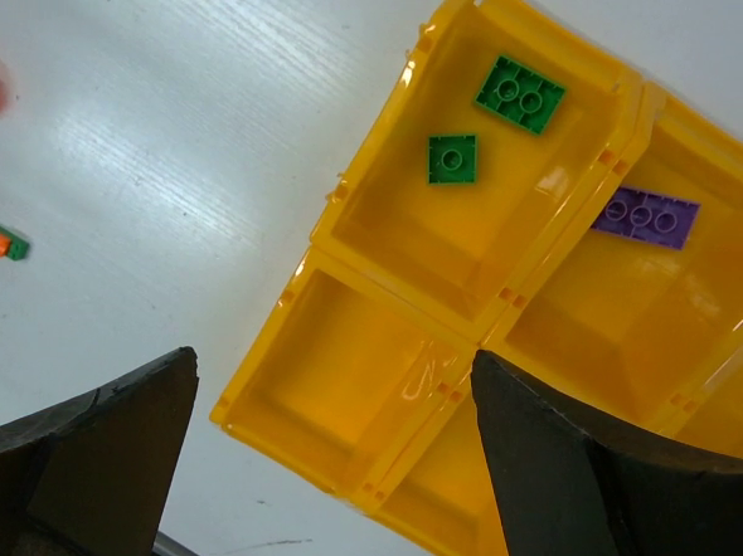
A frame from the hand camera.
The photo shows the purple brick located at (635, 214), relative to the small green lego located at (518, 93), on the right.
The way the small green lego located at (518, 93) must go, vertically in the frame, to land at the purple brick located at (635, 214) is down.
